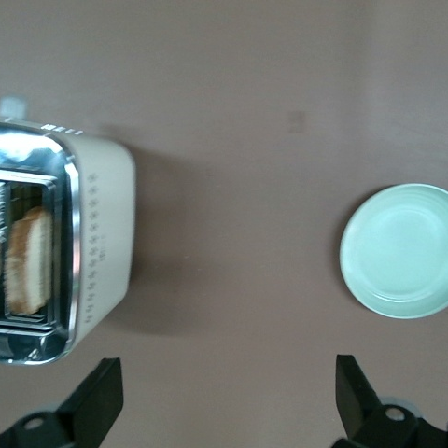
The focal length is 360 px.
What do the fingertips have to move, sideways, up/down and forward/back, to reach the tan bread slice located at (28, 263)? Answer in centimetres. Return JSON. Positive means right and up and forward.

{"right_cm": -19.1, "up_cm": 1.7, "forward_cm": 15.7}

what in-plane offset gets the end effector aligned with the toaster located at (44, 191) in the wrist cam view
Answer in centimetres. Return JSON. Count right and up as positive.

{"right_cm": -19.0, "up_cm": 8.1}

